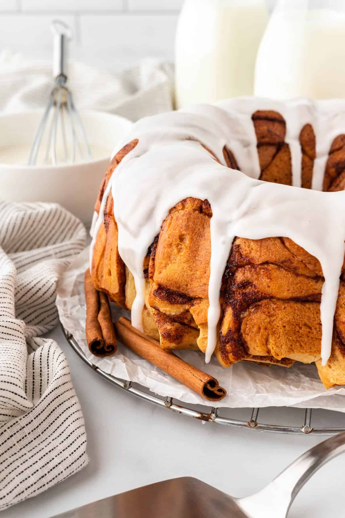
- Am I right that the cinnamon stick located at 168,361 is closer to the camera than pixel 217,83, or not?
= Yes.
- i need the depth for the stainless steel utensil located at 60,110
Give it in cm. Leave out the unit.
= 79.4
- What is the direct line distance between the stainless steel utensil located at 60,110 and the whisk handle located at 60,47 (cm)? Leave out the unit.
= 6.0
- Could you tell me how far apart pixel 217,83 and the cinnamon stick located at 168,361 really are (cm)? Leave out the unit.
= 37.8
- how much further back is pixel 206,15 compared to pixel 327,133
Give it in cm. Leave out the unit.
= 17.1
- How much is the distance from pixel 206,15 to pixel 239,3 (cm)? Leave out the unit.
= 3.3
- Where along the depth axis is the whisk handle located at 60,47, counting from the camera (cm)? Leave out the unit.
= 75.9
